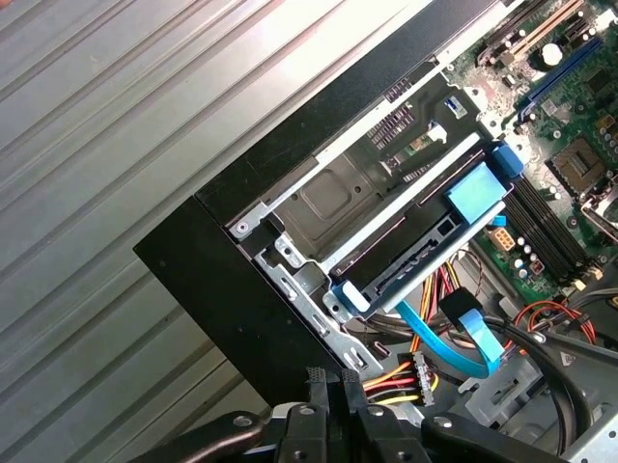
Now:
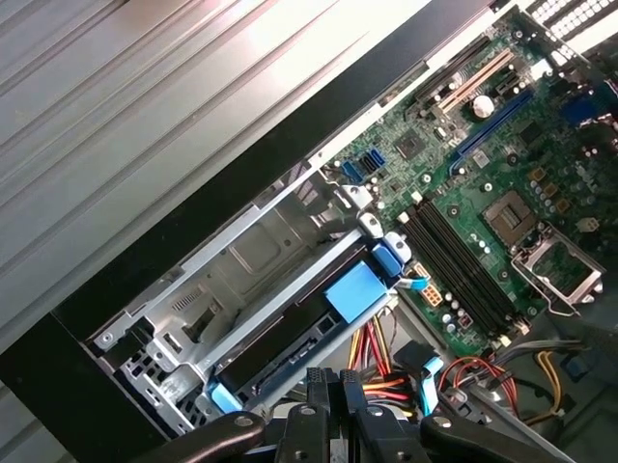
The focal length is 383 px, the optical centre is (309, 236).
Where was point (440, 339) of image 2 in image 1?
[509, 286]
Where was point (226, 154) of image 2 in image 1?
[296, 103]
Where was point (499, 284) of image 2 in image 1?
[569, 230]
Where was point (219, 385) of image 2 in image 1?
[347, 281]
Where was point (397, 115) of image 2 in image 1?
[466, 62]
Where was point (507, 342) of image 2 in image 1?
[581, 287]
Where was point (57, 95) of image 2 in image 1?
[132, 43]
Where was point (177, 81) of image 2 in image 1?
[248, 30]
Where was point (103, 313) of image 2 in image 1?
[244, 199]
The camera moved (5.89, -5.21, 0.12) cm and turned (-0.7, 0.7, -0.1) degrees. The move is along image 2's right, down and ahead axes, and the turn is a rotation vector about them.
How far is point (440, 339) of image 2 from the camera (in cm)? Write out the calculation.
Match in image 1: (509, 286)
Lens distortion: small
Corrected for the turn = (509, 286) rotated by (0.7, -0.7, 0.1) degrees = (503, 281)
Parallax in x = 503 - 440 = 63 px
Pixels from centre = 503 - 309 = 194 px
Depth = (focal length * move right - pixels from centre * move ahead) / parallax = (383 * 5.89 - 194 * 0.12) / 63 = (2255.87 - 23.28) / 63 = 2232.59 / 63 = 35.4 cm
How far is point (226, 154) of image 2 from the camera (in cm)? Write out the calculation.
Match in image 1: (296, 103)
Lens distortion: small
Corrected for the turn = (296, 103) rotated by (0.7, -0.7, 0.1) degrees = (291, 98)
Parallax in x = 291 - 226 = 65 px
Pixels from centre = 291 - 309 = -18 px
Depth = (focal length * move right - pixels from centre * move ahead) / parallax = (383 * 5.89 - (-18) * 0.12) / 65 = (2255.87 - (-2.16)) / 65 = 2258.03 / 65 = 34.7 cm
